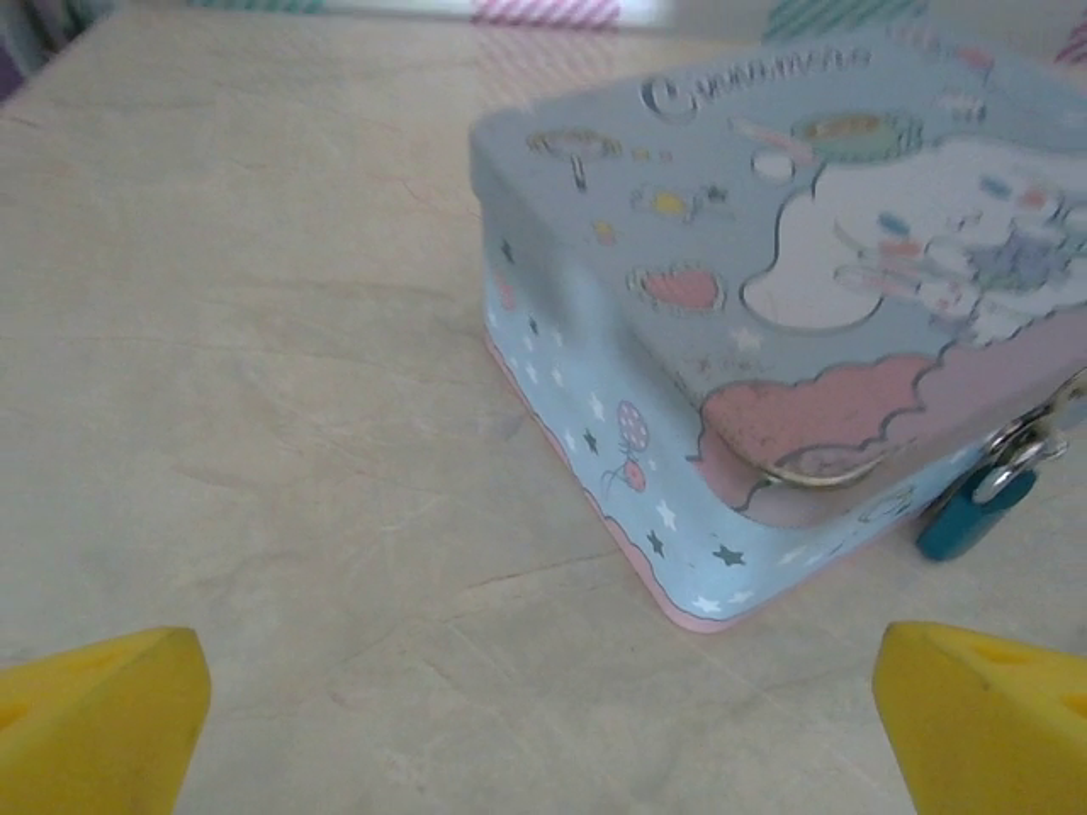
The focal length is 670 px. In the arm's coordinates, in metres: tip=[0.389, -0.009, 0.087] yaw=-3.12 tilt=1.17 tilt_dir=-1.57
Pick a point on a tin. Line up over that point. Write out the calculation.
Tin: at (799, 255)
Where the gripper would land: (521, 778)
Gap right in the image ≈ 0.056 m
Gap up in the image ≈ 0.083 m
Image right, in the arm's axes = (cos(yaw), sin(yaw)) = (cos(-3.12), sin(-3.12)) = (-1.000, -0.022)
Image up, in the arm's axes = (-sin(yaw), cos(yaw)) = (0.022, -1.000)
Move = gap right × image right + gap up × image up = 0.056 × (-1.000, -0.022) + 0.083 × (0.022, -1.000) = (-0.054, -0.084) m
Goal = tip + move = (0.389, -0.009) + (-0.054, -0.084) = (0.335, -0.093) m
Length of the move = √((-0.054)² + (-0.084)²) = 0.100 m
Lined up to begin with (within 0.02 m)? 0.100 ≥ 0.02, so no
